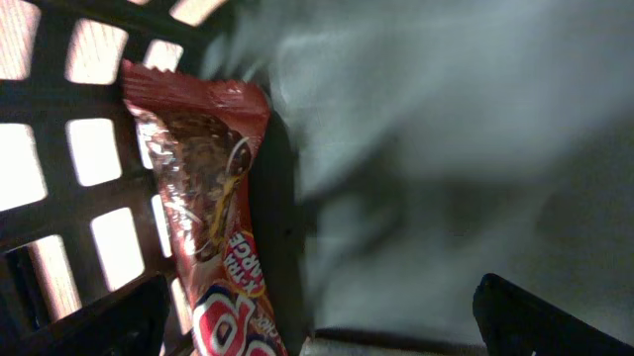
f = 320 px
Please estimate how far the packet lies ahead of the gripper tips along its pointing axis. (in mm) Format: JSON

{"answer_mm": 31}

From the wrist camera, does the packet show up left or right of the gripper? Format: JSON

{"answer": "left"}

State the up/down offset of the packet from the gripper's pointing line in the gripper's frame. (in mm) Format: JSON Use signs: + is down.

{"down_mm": -44}

